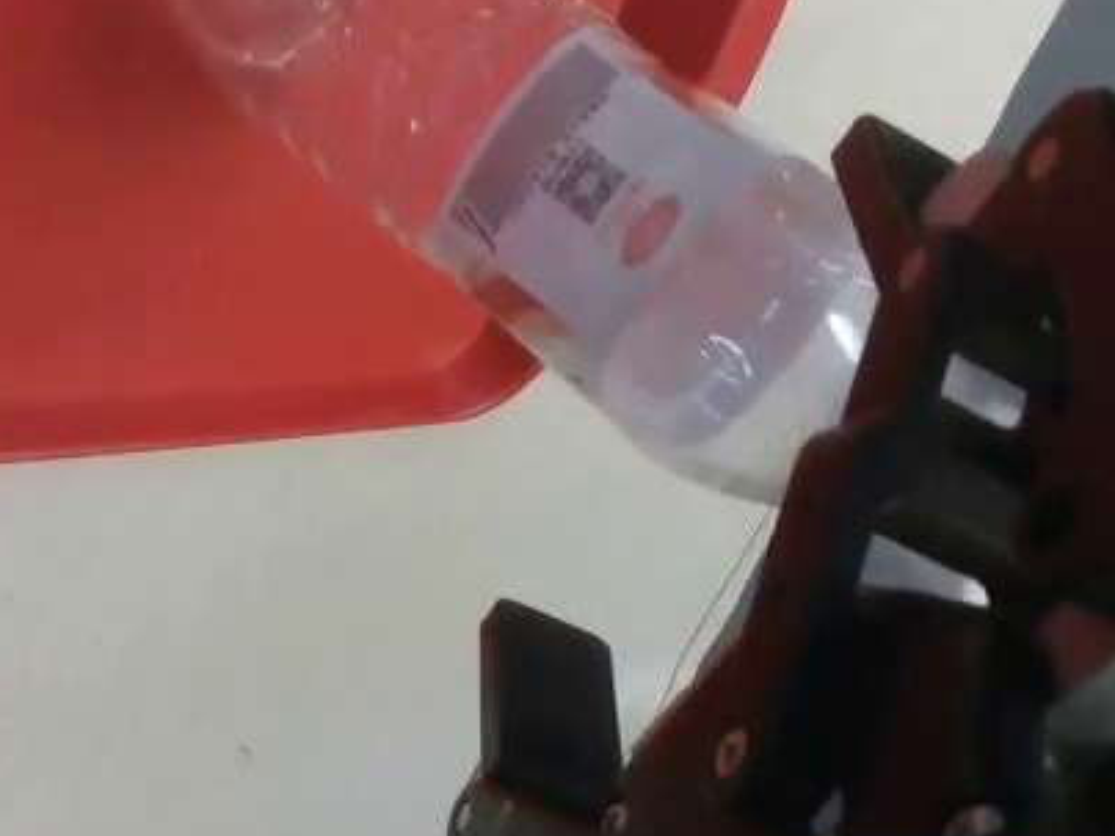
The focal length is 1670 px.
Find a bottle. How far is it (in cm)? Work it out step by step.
Position in the image: (669, 257)
Edges: (424, 255), (616, 30)
Span in the image = √((616 - 424)² + (255 - 30)²) = 296 px
Physical span ≈ 5.5 cm
Distance from the camera = focal length × physical span / span in the image = 1670 × 5.5 / 296 = 31.0 cm
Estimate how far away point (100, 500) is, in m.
0.47
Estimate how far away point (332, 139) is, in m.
0.34
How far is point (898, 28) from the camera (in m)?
0.58
